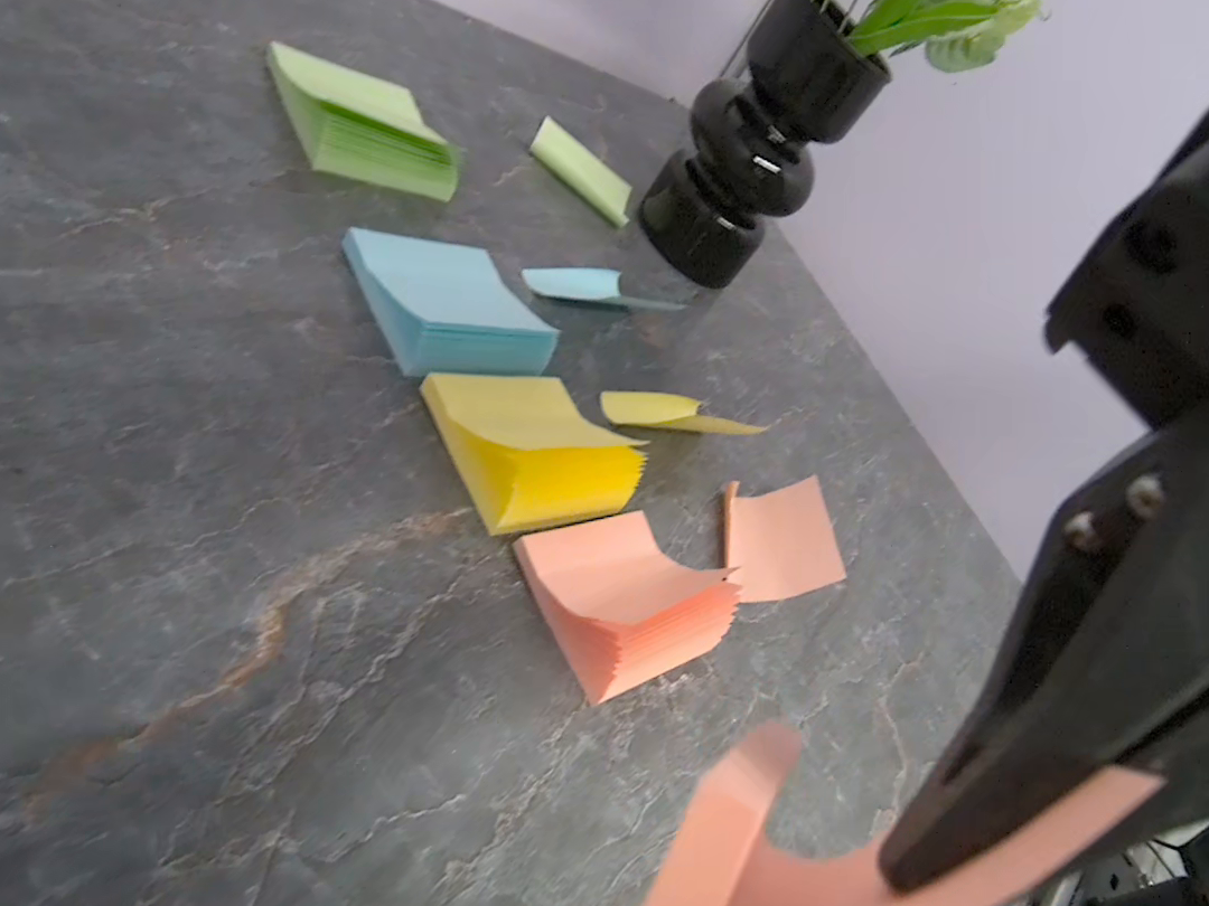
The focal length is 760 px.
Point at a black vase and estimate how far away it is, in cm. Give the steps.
Location: (809, 88)
Opposite edges: (699, 92), (812, 180)
Span in the image = sqrt((812 - 699)^2 + (180 - 92)^2) = 143 px
Actual span ≈ 9.7 cm
Distance = focal length * actual span / span in the image = 760 * 9.7 / 143 = 51.6 cm
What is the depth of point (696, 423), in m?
0.460
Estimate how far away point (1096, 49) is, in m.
0.612
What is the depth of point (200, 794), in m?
0.215
